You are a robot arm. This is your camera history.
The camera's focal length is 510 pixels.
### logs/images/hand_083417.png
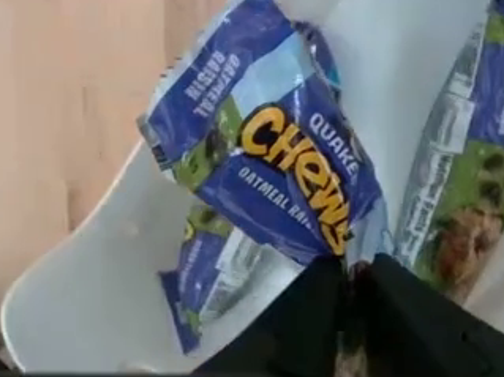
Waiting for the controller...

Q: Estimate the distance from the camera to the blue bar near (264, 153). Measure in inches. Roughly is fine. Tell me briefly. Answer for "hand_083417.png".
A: Depth: 4 in.
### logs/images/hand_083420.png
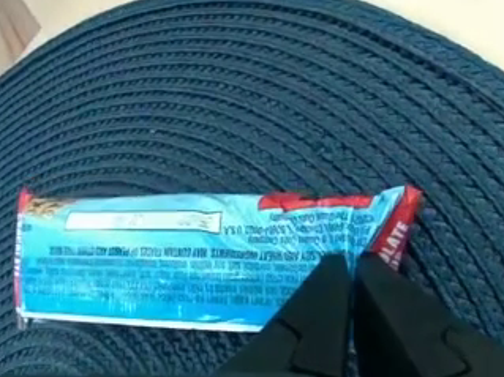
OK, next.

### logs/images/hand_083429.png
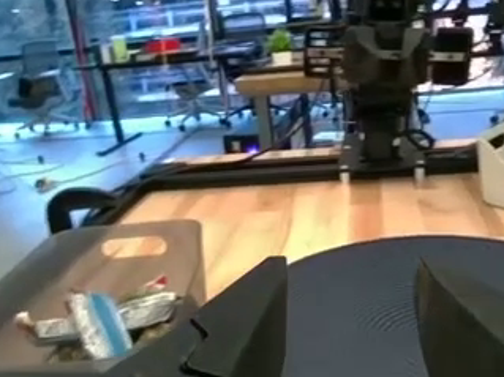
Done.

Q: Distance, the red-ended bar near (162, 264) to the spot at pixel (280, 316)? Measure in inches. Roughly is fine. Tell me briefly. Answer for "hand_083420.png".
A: Approximately 2 in.
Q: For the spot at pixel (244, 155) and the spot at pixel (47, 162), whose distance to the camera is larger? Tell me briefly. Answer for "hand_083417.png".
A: I think the spot at pixel (47, 162).
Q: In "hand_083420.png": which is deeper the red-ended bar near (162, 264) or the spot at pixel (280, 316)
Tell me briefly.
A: The red-ended bar near (162, 264) is further away.
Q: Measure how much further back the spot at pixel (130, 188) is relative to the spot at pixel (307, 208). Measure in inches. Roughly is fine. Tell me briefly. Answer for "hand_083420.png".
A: By about 2 in.
